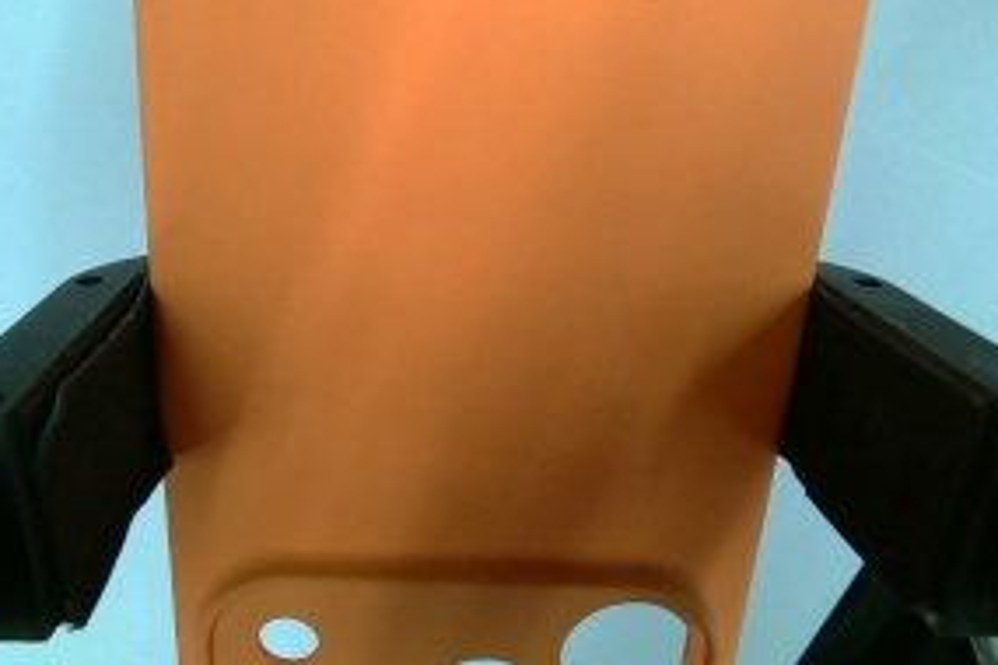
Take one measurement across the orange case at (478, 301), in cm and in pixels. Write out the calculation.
Actual size ≈ 6.9 cm
Opposite edges: (159, 301), (800, 301)
Size in the image = 800 − 159 = 641 px
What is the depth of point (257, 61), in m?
0.07
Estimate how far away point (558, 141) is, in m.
0.07
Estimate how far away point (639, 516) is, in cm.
8.9
